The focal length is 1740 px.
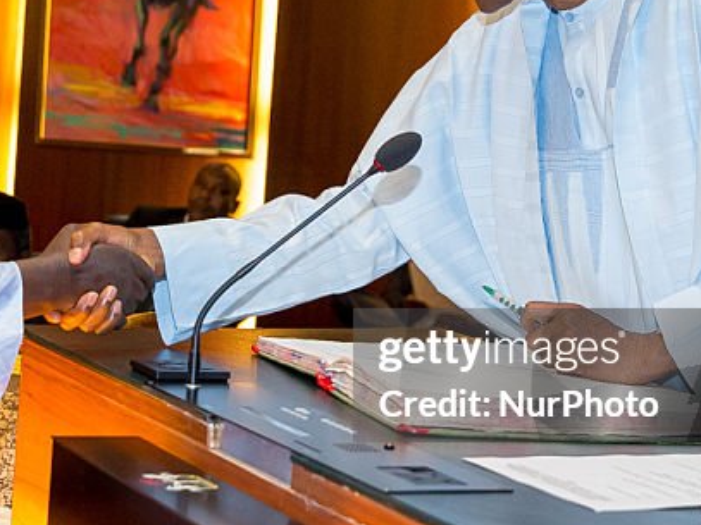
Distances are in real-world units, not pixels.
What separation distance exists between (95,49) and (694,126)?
7058 mm

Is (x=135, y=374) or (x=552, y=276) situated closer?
(x=135, y=374)

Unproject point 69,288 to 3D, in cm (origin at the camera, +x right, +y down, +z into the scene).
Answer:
(-45, 4, 277)

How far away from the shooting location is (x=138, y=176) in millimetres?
9576

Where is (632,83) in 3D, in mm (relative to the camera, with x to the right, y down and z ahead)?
(452, -289, 2852)

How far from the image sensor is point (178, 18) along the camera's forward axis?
30.9ft

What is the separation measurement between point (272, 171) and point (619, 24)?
21.0 ft

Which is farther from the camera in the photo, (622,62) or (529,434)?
(622,62)

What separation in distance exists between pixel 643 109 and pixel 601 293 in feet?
1.01

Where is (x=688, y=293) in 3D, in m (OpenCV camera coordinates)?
(0.46, 0.04, 2.44)

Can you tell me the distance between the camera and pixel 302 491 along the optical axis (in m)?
1.94

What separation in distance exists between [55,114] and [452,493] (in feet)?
26.3

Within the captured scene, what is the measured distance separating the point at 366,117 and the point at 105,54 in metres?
1.51

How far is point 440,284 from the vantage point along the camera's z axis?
3.15m

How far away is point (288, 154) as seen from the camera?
9237mm

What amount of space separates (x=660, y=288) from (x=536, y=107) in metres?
0.48

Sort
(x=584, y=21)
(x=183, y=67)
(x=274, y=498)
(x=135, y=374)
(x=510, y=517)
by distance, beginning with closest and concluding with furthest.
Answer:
(x=510, y=517) → (x=274, y=498) → (x=135, y=374) → (x=584, y=21) → (x=183, y=67)

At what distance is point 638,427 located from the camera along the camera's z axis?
2203 mm

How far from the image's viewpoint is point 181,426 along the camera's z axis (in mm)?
2277

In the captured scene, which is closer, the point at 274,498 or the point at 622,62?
the point at 274,498

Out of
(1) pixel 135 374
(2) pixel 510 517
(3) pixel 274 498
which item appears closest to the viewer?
(2) pixel 510 517

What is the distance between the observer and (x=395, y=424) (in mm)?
2150

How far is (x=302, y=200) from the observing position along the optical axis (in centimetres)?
325
